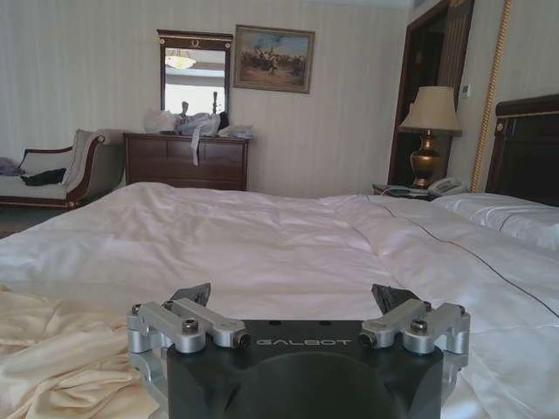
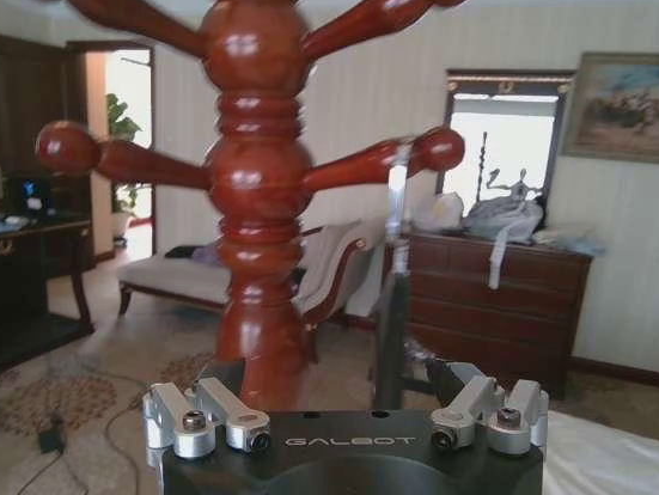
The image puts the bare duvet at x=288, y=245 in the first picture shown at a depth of 1.00 m.
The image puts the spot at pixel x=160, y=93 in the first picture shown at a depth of 3.58 m.
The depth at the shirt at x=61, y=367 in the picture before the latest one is 0.35 m.
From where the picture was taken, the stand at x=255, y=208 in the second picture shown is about 0.35 m away.
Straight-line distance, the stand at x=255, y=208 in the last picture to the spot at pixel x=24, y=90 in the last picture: 4.31 m.
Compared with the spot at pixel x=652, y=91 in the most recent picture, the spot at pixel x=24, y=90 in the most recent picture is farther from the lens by 0.87 m.
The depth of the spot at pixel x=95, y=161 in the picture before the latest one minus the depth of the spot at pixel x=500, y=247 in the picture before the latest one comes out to 2.16 m.
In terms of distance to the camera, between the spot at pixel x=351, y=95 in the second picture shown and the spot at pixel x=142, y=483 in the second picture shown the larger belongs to the spot at pixel x=351, y=95 in the second picture shown.
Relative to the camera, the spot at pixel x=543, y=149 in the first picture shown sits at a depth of 1.69 m.
